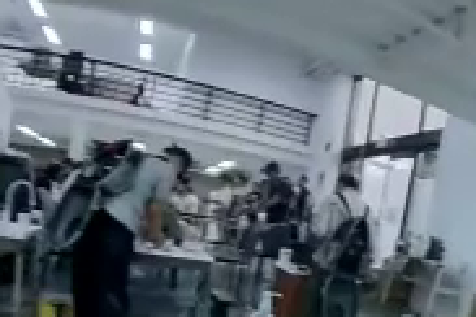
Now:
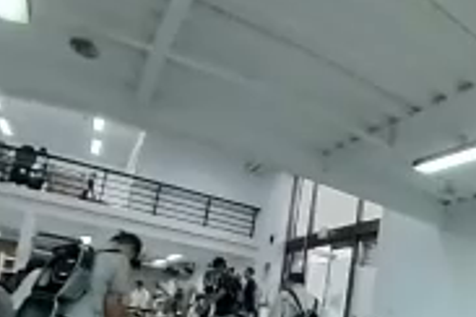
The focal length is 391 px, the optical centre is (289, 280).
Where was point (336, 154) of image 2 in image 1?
[396, 49]
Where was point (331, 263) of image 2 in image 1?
[389, 175]
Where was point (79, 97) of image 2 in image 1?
out of view
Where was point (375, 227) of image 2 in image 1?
[438, 137]
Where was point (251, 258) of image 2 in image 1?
[305, 166]
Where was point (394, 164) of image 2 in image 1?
[460, 63]
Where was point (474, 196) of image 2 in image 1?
out of view
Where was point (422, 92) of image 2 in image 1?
out of view
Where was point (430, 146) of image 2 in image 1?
out of view
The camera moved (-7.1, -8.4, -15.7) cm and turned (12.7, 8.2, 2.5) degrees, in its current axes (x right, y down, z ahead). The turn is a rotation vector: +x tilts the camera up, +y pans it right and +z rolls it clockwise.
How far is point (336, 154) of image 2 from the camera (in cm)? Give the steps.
In image 1: (396, 49)
Lens distortion: too large to triangulate
Depth: about 381.9 cm
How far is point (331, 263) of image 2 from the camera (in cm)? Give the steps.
In image 1: (389, 175)
Lens distortion: small
Without the rotation = (389, 175) rotated by (-12.7, -8.2, -2.5) degrees = (326, 263)
Shift in x = 326 - 331 = -5 px, too small to triangulate
Depth: about 619.7 cm
